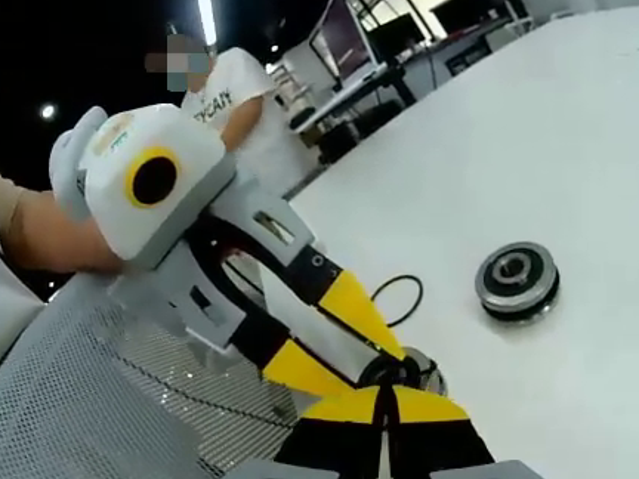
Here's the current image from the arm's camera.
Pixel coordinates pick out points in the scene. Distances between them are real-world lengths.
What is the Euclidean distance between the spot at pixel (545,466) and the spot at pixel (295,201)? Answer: The distance of the spot at pixel (545,466) from the spot at pixel (295,201) is about 56.5 cm.
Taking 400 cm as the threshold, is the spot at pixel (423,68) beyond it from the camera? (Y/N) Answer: N
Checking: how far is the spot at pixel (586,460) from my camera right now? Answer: The spot at pixel (586,460) sits 5.7 cm from the camera.
